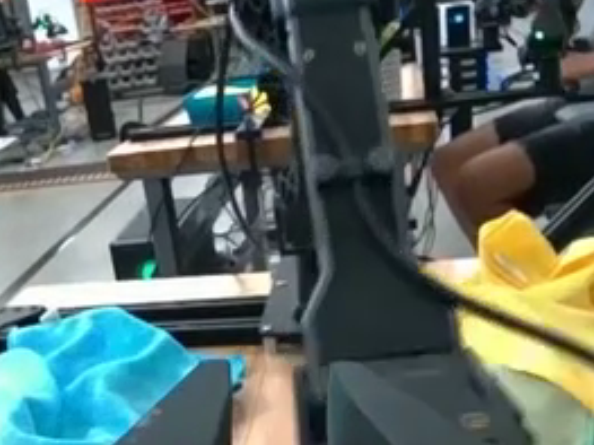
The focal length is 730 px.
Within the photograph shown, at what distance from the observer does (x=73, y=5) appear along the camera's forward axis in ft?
17.071

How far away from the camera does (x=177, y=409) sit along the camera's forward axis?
83mm

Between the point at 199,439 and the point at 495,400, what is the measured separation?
0.765 ft

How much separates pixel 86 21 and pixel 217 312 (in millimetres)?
4825

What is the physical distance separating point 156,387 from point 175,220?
1270 millimetres

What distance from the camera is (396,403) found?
90 mm

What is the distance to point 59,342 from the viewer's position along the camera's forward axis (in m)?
0.680

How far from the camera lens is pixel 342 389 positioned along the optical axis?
0.095m

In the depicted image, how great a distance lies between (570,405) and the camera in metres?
0.493

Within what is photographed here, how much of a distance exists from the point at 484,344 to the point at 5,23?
519.2 centimetres

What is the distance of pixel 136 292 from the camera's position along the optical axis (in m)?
0.836

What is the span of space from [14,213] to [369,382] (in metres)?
4.623

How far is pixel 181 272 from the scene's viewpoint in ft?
6.257

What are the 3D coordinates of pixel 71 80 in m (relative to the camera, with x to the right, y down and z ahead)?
(-1.768, -1.106, 5.632)

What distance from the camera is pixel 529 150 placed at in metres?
1.637

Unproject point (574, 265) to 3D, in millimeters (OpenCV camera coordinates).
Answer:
(220, 35, 607)

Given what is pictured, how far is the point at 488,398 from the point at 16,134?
585.0cm

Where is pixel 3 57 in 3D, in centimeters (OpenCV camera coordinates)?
(-213.0, -119.3, 518.4)
